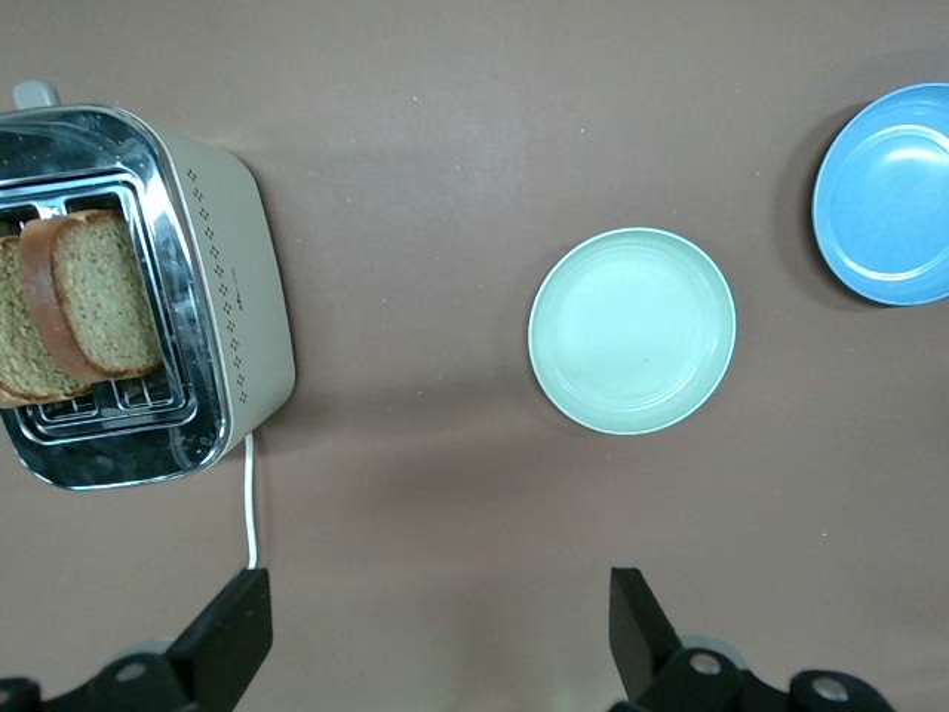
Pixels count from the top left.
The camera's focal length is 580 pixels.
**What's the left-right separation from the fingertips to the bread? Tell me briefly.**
Approximately 22.4 cm to the left.

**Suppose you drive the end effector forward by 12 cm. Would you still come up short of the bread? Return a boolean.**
True

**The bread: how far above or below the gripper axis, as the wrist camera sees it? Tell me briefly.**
A correction of 8.1 cm up.

